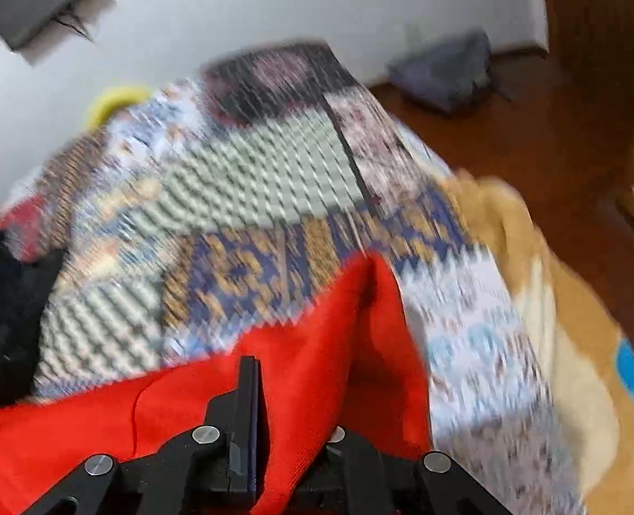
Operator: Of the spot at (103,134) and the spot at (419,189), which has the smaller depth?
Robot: spot at (419,189)
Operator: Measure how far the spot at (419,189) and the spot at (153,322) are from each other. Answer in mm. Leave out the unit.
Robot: 260
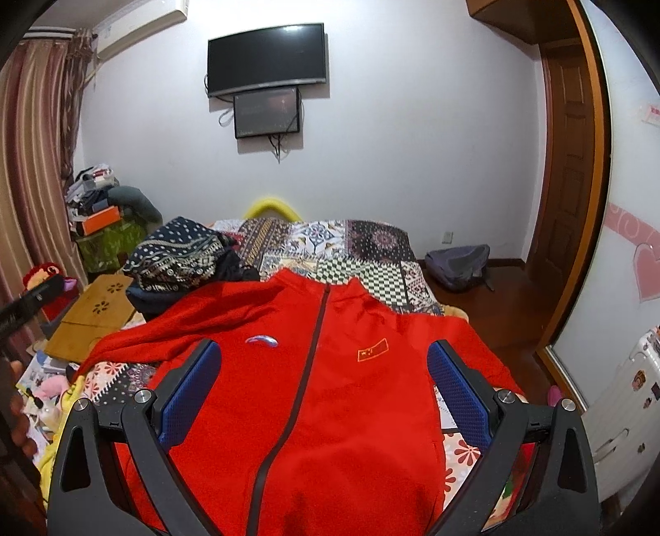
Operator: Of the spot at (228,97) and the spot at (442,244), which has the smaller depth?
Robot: spot at (228,97)
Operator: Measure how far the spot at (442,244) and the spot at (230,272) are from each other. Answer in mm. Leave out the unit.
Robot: 1575
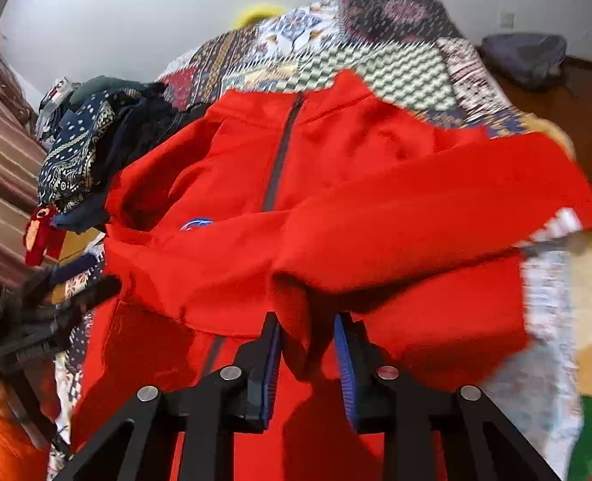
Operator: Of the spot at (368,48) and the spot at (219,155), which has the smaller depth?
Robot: spot at (219,155)
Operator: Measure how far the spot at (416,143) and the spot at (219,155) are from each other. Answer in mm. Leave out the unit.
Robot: 229
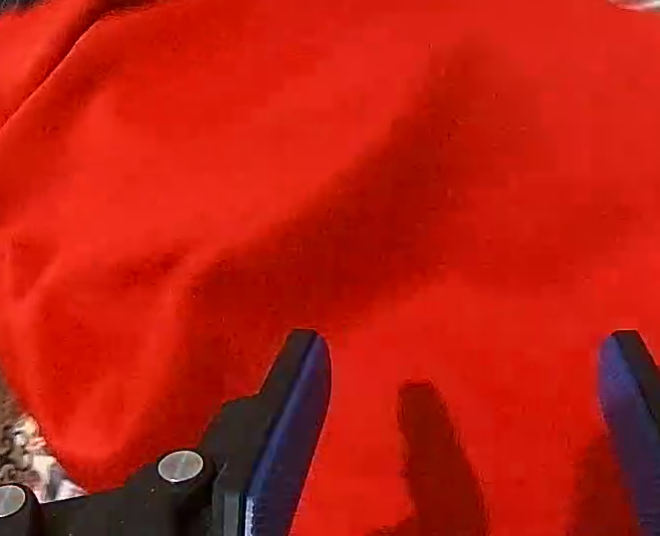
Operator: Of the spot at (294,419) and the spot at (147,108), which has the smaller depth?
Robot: spot at (294,419)
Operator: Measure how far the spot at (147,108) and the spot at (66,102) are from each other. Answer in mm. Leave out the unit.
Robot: 37
